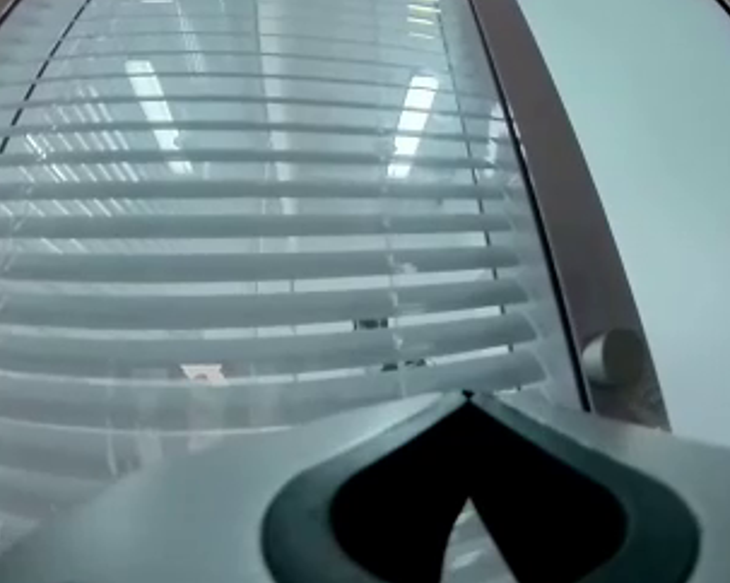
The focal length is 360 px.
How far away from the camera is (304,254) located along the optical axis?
184 mm

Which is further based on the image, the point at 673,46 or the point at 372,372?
the point at 673,46

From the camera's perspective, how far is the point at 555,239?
173 mm

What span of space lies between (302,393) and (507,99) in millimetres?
212

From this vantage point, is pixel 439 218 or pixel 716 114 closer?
pixel 439 218

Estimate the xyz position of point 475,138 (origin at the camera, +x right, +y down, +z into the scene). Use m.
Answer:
(0.067, -0.097, 0.208)

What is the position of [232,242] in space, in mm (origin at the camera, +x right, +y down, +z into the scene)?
(-66, -23, 184)

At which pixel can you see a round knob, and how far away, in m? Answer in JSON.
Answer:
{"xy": [613, 364], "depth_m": 0.142}

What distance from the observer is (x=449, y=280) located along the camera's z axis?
0.602 feet

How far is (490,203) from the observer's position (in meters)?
0.196

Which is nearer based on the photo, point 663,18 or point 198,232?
point 198,232

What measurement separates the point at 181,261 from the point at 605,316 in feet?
0.702

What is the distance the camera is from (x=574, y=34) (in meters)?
0.311

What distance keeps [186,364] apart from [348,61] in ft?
0.662

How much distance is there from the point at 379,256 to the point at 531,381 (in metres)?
0.100

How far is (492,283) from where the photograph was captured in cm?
18.4

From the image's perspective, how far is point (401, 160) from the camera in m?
0.200

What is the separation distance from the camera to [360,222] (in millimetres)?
189
